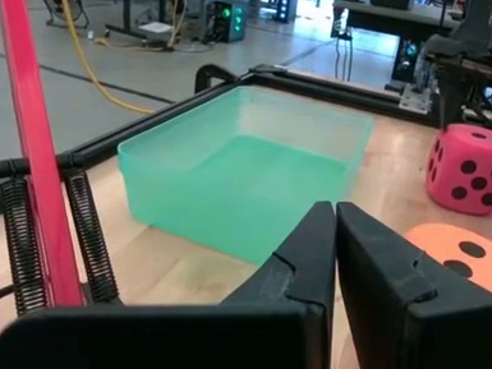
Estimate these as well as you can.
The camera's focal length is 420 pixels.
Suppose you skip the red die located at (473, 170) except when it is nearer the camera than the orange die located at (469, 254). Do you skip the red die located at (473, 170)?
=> yes
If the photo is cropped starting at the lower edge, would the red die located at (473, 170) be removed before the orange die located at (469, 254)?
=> no
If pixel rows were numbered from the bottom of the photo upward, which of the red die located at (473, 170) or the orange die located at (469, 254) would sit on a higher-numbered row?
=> the red die
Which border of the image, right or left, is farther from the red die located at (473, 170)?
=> left
